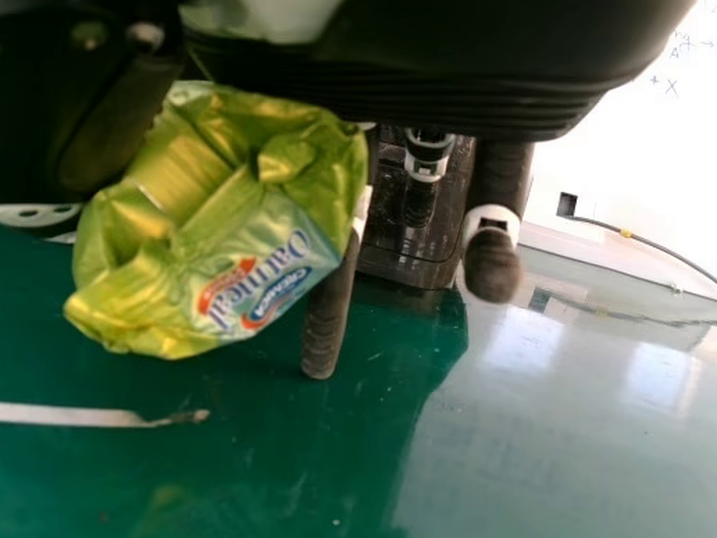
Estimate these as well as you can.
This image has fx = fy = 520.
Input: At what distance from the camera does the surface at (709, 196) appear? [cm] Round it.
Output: about 61 centimeters
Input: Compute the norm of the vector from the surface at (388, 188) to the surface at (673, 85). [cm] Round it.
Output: about 65 centimeters
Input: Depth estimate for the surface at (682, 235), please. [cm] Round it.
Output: about 62 centimeters
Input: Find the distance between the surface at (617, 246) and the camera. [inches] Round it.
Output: about 25 inches
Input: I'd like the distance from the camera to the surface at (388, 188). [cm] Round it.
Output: about 22 centimeters
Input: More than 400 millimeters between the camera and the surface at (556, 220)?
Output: yes
